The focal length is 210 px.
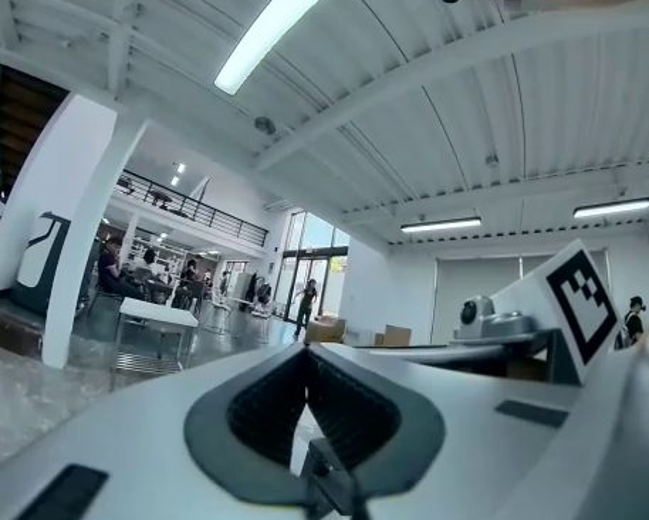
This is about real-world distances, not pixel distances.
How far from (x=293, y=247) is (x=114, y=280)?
4067 millimetres

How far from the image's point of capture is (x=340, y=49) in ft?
3.582

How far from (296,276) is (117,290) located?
398.3cm

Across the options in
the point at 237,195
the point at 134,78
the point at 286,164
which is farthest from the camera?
the point at 237,195

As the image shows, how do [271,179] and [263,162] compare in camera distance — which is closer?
[263,162]

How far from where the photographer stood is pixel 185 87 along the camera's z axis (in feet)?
4.652

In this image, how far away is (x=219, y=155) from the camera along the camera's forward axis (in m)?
2.167

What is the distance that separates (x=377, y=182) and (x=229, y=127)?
1.966 metres

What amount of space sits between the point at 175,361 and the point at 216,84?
8.508 ft

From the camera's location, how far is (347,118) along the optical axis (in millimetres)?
1574

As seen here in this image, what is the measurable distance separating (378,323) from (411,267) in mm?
1459

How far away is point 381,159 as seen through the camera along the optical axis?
7.398 feet

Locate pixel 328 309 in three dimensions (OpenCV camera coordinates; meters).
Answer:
(0.117, 1.237, 5.385)

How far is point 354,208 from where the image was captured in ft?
11.810

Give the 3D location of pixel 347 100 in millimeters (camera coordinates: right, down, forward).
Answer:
(217, -1301, 1490)

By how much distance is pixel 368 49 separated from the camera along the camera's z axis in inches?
42.05

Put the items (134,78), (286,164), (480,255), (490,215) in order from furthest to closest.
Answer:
1. (480,255)
2. (490,215)
3. (286,164)
4. (134,78)

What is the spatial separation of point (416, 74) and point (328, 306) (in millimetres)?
4950

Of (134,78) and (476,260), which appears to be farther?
(476,260)

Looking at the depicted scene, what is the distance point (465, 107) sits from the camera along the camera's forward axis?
135.5 centimetres

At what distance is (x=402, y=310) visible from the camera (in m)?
4.650

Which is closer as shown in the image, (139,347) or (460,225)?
(139,347)

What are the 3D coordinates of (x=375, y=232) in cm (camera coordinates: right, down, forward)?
(110.4, -58.5, 456.2)
